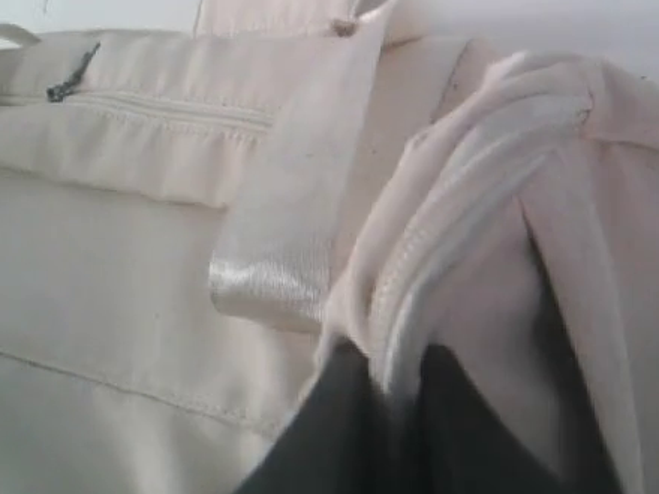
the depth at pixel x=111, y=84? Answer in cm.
31.0 cm.
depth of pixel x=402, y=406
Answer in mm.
98 mm.
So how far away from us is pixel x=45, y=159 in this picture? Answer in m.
0.306 m.
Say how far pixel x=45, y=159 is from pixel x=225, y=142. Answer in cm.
8.2 cm.
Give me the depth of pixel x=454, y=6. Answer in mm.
349 mm.
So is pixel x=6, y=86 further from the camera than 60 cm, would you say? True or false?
False.
